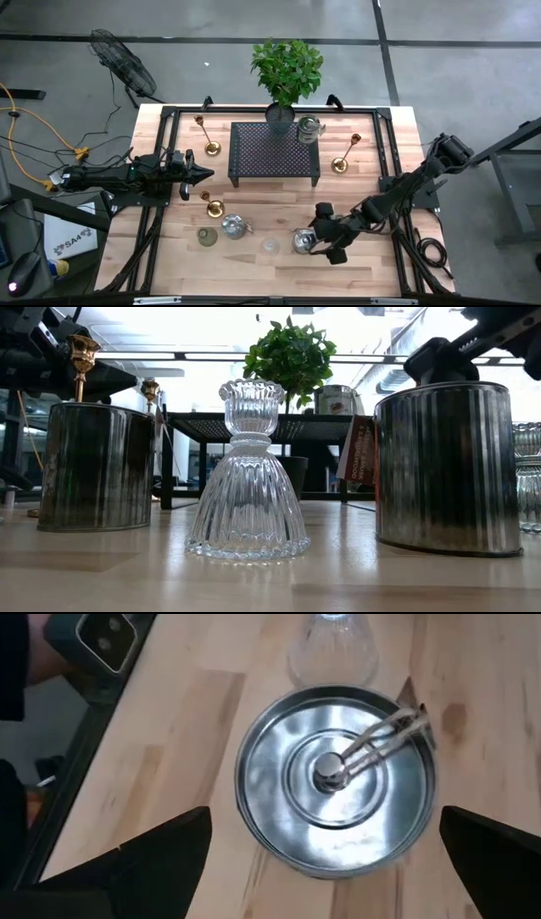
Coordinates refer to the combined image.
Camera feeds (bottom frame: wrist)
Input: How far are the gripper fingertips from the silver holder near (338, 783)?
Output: 16 mm
